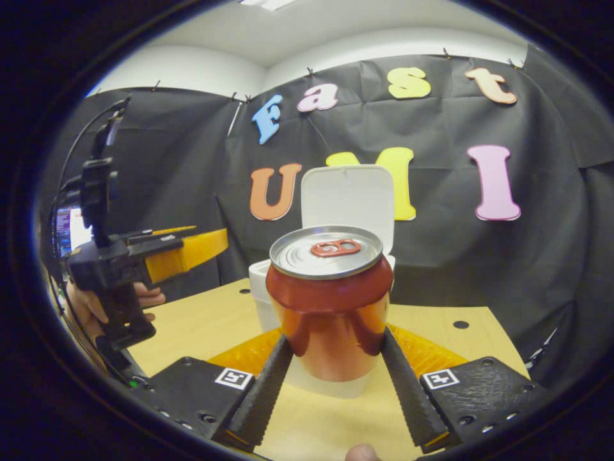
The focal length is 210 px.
Of the pop can at (330, 301) and the wooden desktop at (216, 319), nearest the camera position is the pop can.
In the depth comparison of the point at (372, 266) and the point at (296, 127), the closer one is the point at (372, 266).
Measured point to point, the point at (490, 278) and the pop can at (330, 301) are seventy-two centimetres apart.
Measured point to point, the wooden desktop at (216, 319) and the point at (218, 314) are four centimetres apart.
The point at (193, 219) has a depth from the camera of one hundred ten centimetres.
Checking the point at (169, 198) against the point at (490, 278), the one with less depth is the point at (490, 278).
The estimated depth of the point at (235, 245) from the camera is one hundred twelve centimetres.
The point at (218, 314) lies at roughly sixty-three centimetres from the camera.
